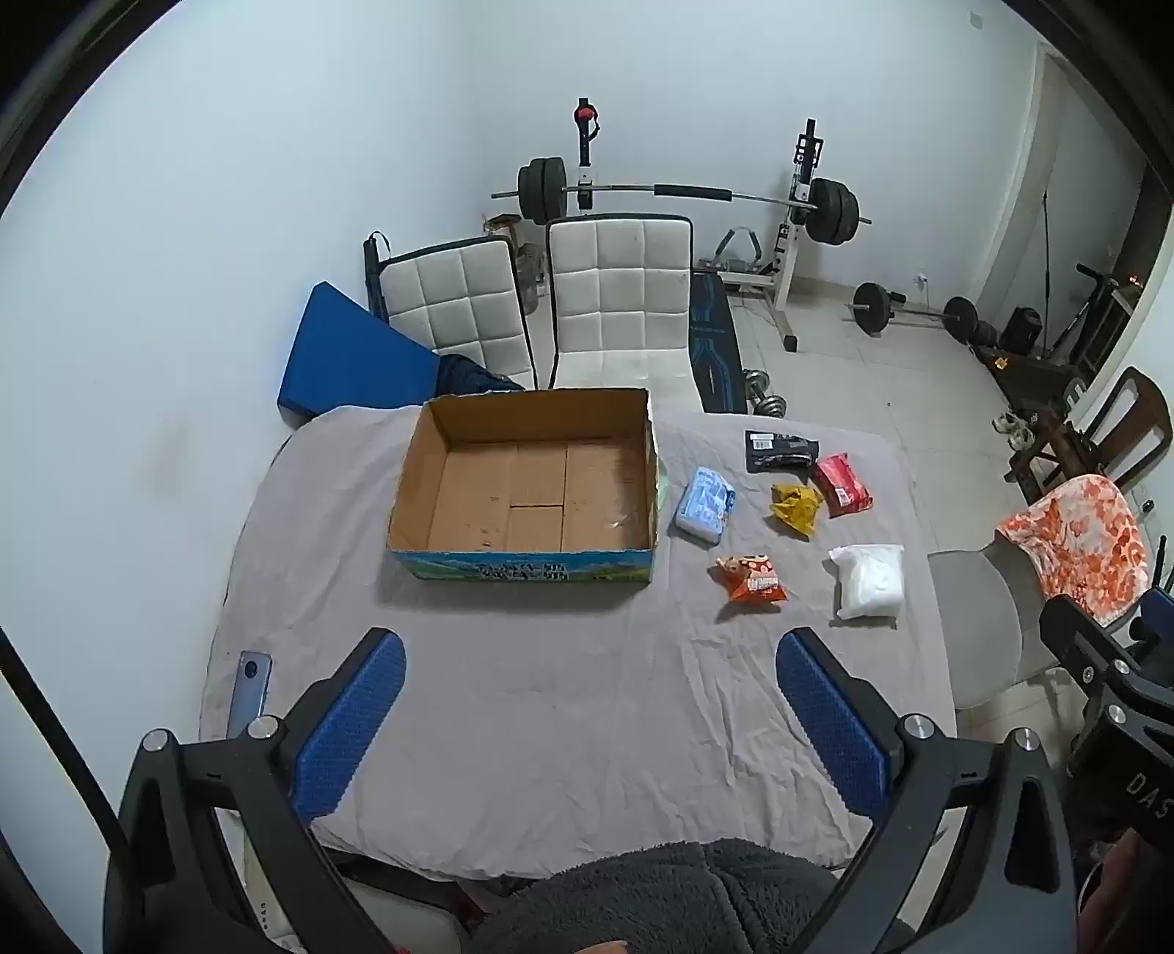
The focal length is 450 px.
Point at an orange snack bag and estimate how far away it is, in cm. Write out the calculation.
Position in the image: (752, 577)
Edge pixels: (750, 556), (753, 602)
Span in the image = √((753 - 750)² + (602 - 556)²) = 46 px
Real span ≈ 5.8 cm
Depth = focal length × real span / span in the image = 450 × 5.8 / 46 = 56.7 cm
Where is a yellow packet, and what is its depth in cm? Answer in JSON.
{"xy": [797, 501], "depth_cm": 59.1}
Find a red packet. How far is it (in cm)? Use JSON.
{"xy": [845, 494], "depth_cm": 60.6}
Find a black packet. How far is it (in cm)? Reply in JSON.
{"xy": [768, 452], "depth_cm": 67.0}
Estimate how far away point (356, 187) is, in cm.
82.8
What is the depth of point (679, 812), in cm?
41.8
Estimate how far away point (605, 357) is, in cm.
128.5
